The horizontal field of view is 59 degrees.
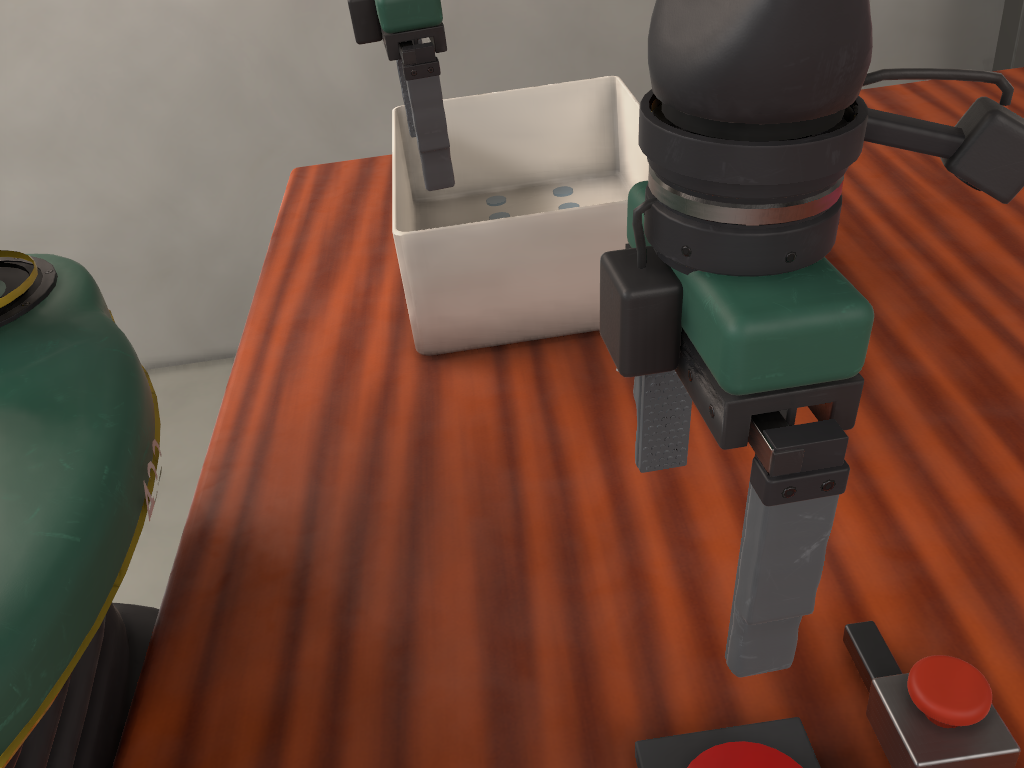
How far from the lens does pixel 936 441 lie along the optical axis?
0.692 metres

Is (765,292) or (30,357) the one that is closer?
(765,292)

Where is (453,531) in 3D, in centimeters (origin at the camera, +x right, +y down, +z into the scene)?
(-4.3, 10.8, 66.7)

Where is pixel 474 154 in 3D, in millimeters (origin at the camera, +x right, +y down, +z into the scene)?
(-47, -289, 1150)

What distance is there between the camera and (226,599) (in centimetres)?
63.5

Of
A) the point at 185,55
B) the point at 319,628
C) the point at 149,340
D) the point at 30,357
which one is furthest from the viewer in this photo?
the point at 149,340

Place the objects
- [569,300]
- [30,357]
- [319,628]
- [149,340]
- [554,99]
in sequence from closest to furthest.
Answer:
[30,357] → [319,628] → [569,300] → [554,99] → [149,340]

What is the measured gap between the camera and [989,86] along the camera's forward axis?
131.7 centimetres

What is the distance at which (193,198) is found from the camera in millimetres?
2164

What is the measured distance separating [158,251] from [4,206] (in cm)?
34.9

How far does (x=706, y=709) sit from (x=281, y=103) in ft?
6.088

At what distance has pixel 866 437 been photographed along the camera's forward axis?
0.705 metres

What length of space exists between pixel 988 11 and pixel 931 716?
215.4 cm

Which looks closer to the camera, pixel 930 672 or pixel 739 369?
pixel 739 369

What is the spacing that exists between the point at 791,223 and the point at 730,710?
0.339m

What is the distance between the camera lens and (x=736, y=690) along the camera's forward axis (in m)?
0.531

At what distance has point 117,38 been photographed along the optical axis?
6.412 ft

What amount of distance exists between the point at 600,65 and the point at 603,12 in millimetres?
114

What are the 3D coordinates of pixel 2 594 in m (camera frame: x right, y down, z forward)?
(-0.215, 0.089, 0.384)

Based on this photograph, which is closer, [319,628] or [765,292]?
[765,292]

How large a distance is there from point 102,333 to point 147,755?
25.7 cm

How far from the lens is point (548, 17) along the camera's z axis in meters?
2.013

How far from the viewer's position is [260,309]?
98.9cm
